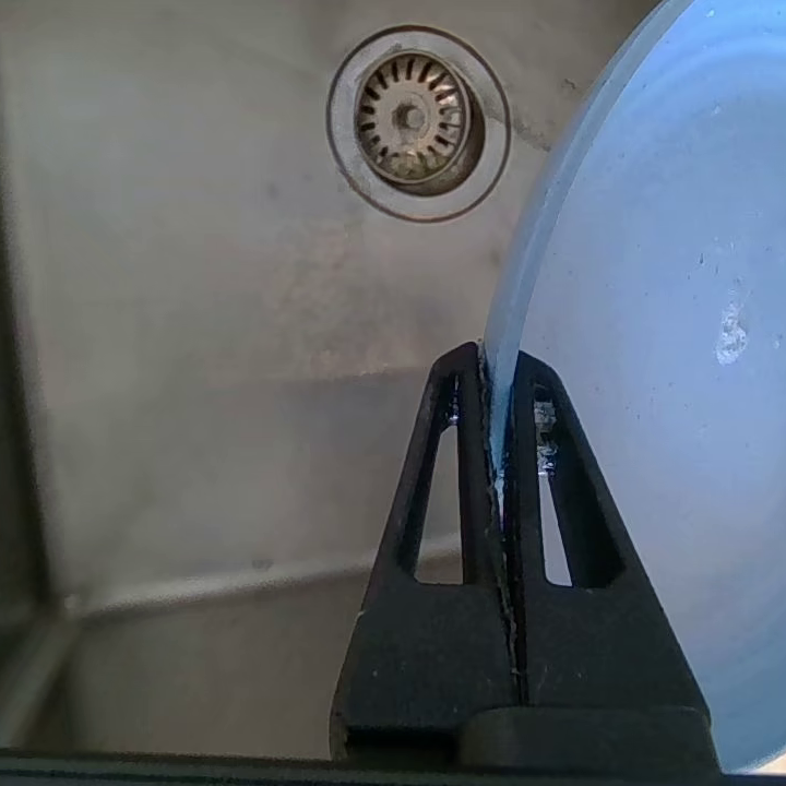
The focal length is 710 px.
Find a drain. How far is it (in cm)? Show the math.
Pixel: (416, 105)
Edge pixels: (328, 124), (509, 124)
Size in the image = 509 - 328 = 181 px
Actual size ~ 12.5 cm
Distance = focal length * actual size / size in the image = 710 * 12.5 / 181 = 49.0 cm
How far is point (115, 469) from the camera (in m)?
0.402
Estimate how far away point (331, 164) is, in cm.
44.7
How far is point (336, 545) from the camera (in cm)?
44.2
